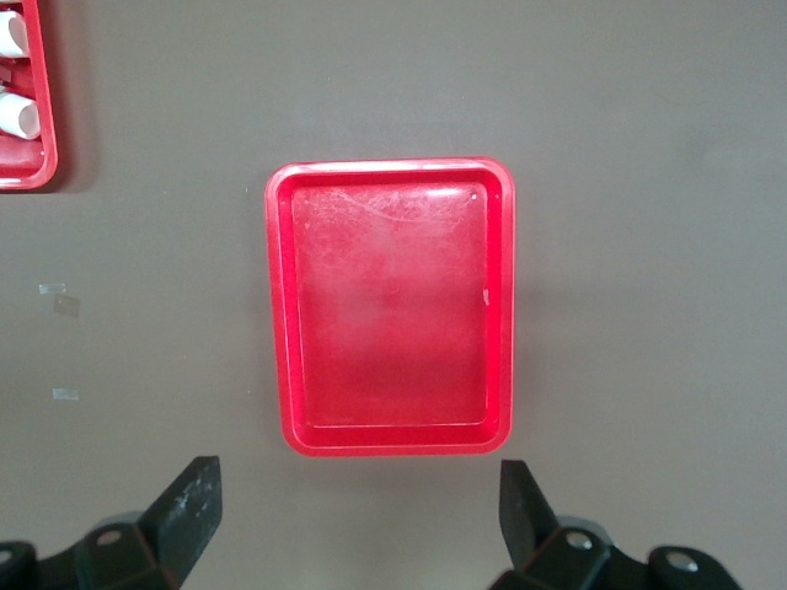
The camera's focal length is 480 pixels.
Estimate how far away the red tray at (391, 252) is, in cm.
54.4
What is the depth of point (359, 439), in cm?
56.6
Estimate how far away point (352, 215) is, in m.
0.538
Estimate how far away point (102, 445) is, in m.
0.595
